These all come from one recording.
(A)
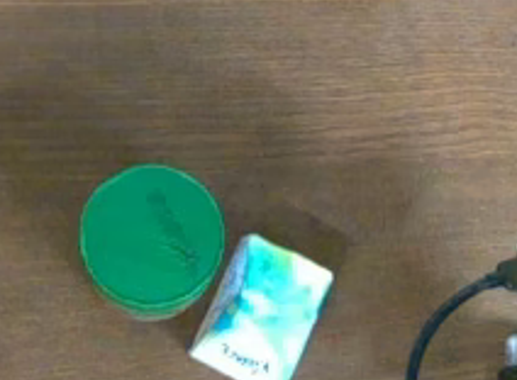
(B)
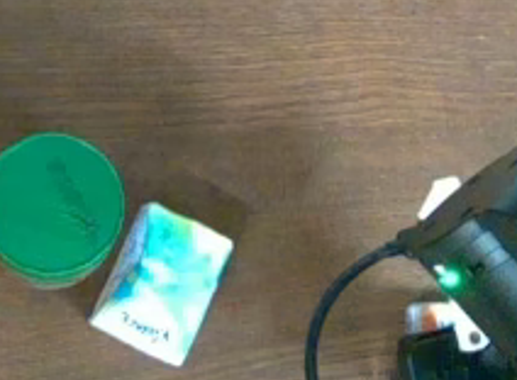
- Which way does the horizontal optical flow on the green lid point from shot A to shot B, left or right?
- Left
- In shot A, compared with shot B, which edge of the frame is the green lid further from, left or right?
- Left
